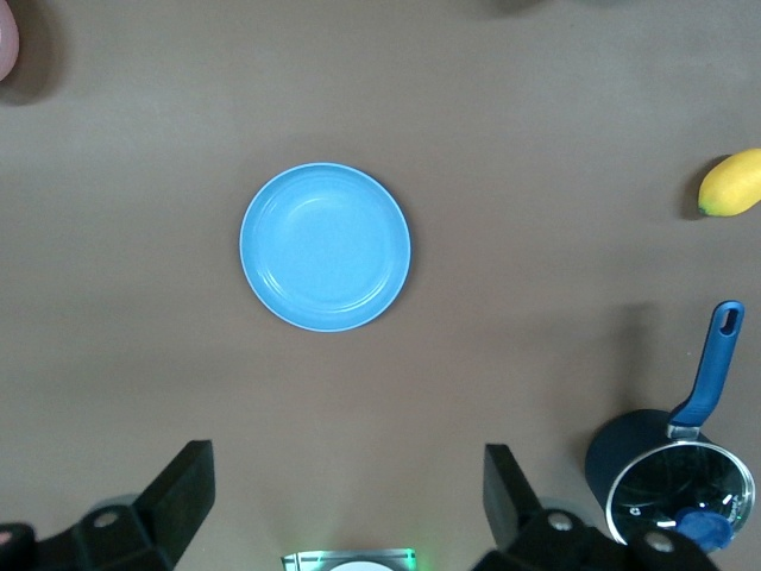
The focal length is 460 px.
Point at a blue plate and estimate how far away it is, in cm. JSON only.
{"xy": [326, 249], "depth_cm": 55.5}
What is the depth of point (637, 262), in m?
0.557
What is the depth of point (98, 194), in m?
0.550
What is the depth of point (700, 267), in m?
0.557
